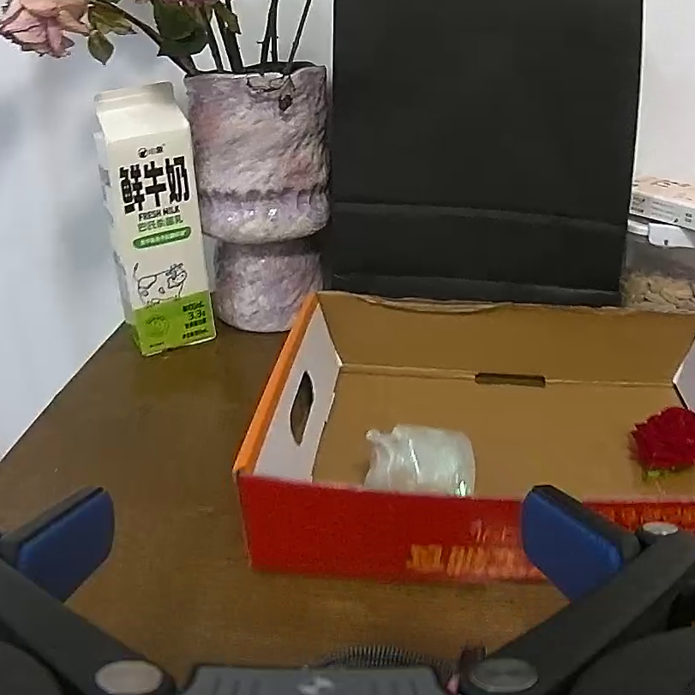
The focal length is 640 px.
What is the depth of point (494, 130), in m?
0.492
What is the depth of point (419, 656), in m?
0.289
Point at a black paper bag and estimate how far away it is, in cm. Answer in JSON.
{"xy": [485, 140], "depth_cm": 49.8}
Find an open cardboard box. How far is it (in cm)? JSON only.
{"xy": [479, 537], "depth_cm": 30.5}
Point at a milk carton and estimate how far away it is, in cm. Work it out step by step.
Pixel: (155, 222)
Edges: (111, 226), (199, 211)
Span in pixels = √((199 − 111)² + (226 − 211)²) = 89 px
True span ≈ 7.7 cm
Depth = focal length × true span ÷ span in pixels = 640 × 7.7 ÷ 89 = 55.4 cm
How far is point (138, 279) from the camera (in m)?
0.543
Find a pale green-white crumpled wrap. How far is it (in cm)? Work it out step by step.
Pixel: (421, 459)
Edges: (369, 456), (474, 463)
Span in pixels = √((474 − 369)² + (463 − 456)²) = 105 px
True span ≈ 6.0 cm
Depth = focal length × true span ÷ span in pixels = 640 × 6.0 ÷ 105 = 36.6 cm
